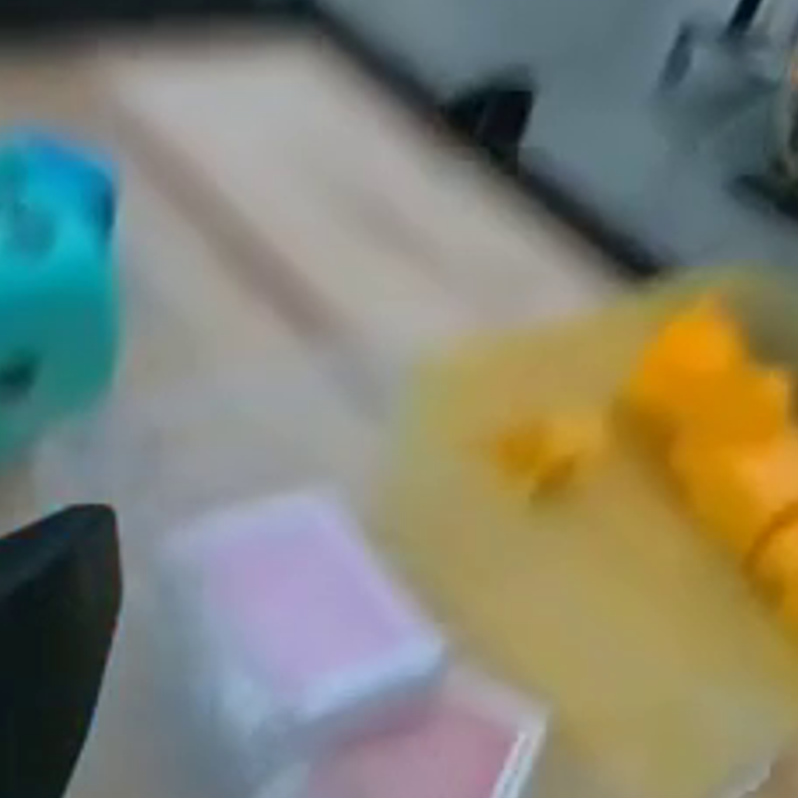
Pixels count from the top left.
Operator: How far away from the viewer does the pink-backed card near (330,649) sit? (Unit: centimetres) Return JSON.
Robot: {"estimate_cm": 34.7}
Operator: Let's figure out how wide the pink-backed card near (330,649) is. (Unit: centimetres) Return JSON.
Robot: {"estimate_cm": 6.1}
